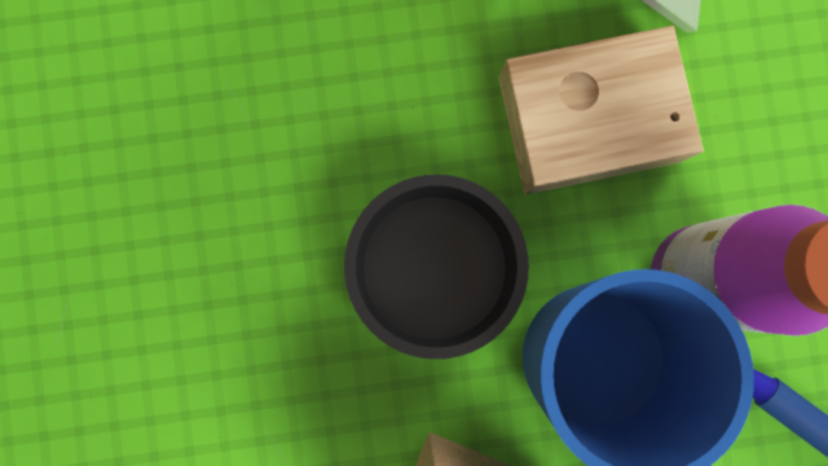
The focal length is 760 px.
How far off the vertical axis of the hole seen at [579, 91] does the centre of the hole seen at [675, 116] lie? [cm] Approximately 4.2 centimeters
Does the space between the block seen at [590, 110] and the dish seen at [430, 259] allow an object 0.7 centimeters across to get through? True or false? True
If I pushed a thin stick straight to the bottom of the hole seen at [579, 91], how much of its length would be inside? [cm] Approximately 0.4 centimeters
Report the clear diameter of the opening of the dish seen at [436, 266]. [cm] Approximately 6.8 centimeters
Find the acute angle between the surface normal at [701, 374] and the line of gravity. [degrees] Approximately 86°
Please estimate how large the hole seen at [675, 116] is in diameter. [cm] Approximately 0.4 centimeters
